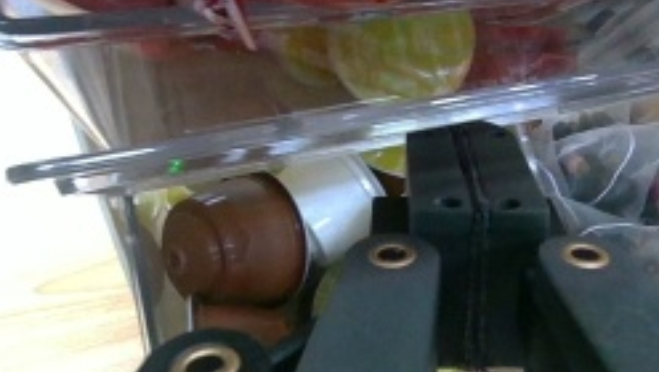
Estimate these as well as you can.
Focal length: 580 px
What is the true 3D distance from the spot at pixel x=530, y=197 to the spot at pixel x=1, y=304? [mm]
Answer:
Estimated: 258 mm.
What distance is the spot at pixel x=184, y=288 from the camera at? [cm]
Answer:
19.4 cm.
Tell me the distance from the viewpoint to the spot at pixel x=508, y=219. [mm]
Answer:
It's about 83 mm away.
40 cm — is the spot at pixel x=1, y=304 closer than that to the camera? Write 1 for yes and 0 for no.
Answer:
1
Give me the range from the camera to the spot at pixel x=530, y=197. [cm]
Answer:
The camera is 8.6 cm from the spot at pixel x=530, y=197.
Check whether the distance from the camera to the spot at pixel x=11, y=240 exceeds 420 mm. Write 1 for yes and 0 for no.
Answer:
0
